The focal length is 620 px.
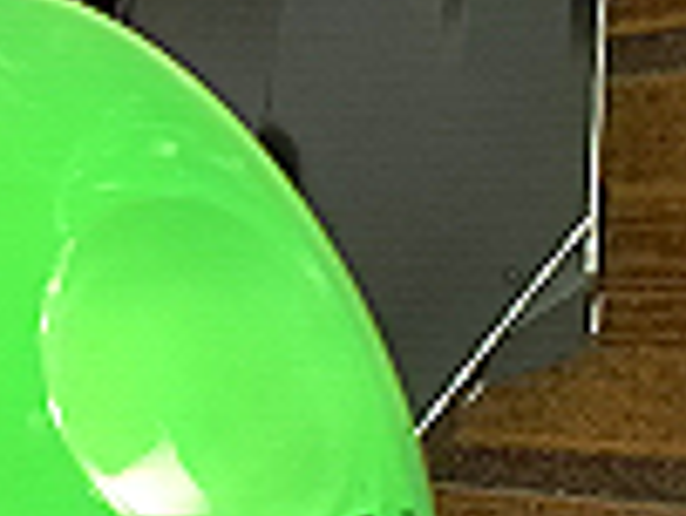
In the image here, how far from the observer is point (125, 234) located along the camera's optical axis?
16.6cm

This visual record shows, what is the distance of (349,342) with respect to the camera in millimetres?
121

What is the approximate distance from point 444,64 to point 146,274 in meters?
0.324

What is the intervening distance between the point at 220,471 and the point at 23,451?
0.062m

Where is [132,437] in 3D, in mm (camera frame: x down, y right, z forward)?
(51, -60, 168)

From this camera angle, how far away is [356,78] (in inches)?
17.54

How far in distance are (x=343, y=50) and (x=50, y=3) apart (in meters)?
0.358

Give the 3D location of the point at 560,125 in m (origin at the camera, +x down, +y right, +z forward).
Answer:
(-0.084, 0.136, 0.403)

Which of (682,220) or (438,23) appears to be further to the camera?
(682,220)

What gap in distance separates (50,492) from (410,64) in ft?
1.181

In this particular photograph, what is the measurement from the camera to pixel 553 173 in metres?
0.396

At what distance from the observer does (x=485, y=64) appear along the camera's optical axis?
425 millimetres

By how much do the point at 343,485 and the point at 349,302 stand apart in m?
0.055

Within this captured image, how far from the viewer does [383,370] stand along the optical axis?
0.119 metres

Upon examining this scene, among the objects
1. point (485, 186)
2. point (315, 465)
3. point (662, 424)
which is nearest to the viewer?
point (315, 465)

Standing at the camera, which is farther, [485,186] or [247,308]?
[485,186]

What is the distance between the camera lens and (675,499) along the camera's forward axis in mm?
635

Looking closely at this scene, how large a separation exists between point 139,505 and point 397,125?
322mm

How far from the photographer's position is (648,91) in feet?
2.215

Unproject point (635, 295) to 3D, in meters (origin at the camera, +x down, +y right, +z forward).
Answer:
(0.040, 0.303, 0.664)

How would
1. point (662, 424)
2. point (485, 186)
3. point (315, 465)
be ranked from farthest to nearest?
point (662, 424) > point (485, 186) > point (315, 465)

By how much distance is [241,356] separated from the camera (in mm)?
157
